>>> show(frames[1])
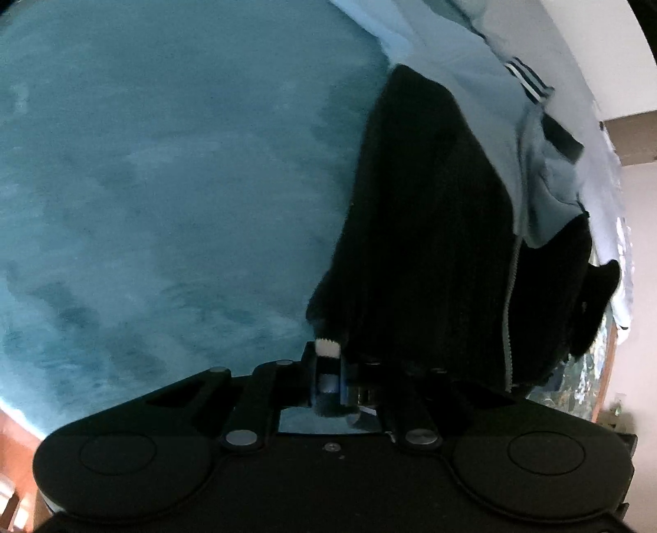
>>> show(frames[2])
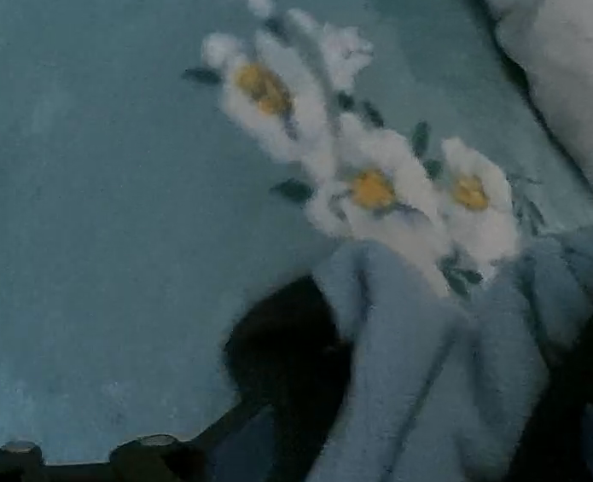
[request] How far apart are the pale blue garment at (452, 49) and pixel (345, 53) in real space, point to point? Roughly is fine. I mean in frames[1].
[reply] 147 mm
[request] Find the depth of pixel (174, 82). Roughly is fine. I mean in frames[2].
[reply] It's about 207 mm away.
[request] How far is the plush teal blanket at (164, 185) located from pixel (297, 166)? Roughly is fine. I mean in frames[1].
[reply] That's roughly 80 mm.
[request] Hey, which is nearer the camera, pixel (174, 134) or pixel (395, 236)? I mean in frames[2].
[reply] Going with pixel (174, 134).
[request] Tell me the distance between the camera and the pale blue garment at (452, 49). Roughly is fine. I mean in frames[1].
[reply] 252 mm from the camera.
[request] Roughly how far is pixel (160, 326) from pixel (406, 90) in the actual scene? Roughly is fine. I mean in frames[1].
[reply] That's roughly 219 mm.
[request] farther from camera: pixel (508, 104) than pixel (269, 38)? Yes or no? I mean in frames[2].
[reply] Yes.
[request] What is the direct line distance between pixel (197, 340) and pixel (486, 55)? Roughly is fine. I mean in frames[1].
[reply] Roughly 433 mm.
